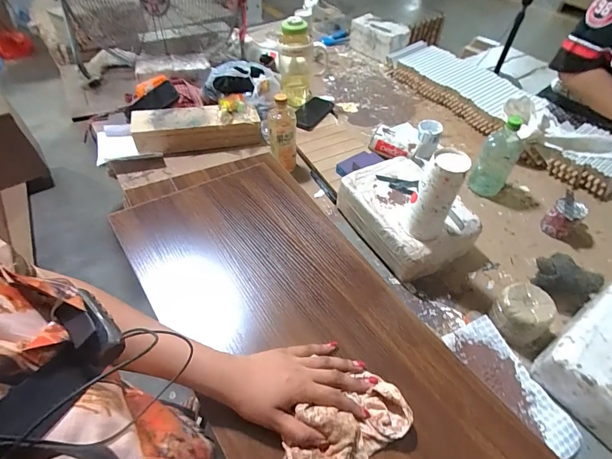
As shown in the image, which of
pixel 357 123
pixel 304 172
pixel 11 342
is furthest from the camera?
pixel 357 123

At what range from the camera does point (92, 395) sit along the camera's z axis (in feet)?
0.717

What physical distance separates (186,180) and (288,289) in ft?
1.100

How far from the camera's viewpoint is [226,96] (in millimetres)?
1003

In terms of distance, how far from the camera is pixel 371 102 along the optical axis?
4.036 feet

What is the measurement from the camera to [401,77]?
1277 millimetres

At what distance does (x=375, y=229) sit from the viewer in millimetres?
736

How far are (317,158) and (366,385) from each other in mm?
661

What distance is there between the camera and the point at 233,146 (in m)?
1.006

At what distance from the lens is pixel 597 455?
1.765 feet

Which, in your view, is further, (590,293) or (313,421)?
(590,293)

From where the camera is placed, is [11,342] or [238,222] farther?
[238,222]

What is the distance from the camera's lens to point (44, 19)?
1.738 m

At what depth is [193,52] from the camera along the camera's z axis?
3.920 ft

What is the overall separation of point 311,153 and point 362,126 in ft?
0.930

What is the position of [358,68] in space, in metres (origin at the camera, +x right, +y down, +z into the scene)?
(0.211, -0.645, 1.369)

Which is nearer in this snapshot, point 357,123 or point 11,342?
point 11,342

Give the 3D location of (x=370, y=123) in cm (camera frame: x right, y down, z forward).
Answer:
(22.1, -36.6, 117.7)

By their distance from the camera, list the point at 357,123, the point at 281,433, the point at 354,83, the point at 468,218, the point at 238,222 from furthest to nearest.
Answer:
the point at 354,83 → the point at 357,123 → the point at 468,218 → the point at 238,222 → the point at 281,433

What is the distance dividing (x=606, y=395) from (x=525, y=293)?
18.1 centimetres

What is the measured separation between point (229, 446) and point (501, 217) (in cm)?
80.1

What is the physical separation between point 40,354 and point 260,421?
25.1cm

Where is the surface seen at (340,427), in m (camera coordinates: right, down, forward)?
(0.039, 0.221, 0.381)
